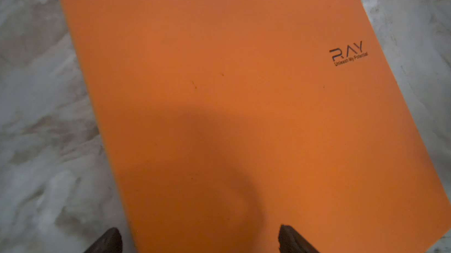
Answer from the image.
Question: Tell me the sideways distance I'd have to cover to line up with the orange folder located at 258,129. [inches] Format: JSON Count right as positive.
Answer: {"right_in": 1.5}

